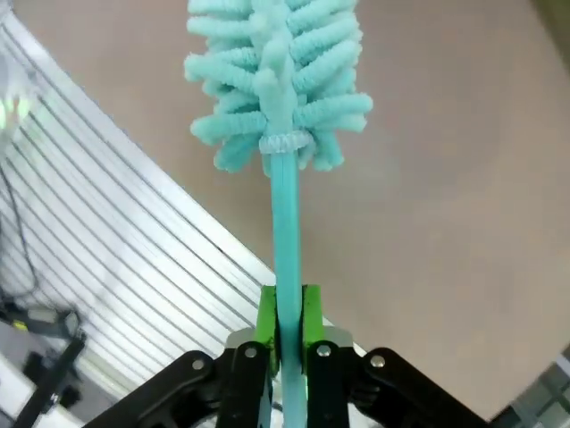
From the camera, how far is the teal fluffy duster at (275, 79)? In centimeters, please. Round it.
Somewhere near 9 cm.
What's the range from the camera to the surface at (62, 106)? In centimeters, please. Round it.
That's 37 cm.
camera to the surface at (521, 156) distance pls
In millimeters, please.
Somewhere near 275 mm.
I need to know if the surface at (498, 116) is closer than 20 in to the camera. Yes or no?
Yes.
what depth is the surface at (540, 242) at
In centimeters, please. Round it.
31 cm or so.
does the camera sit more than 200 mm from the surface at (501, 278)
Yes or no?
Yes.
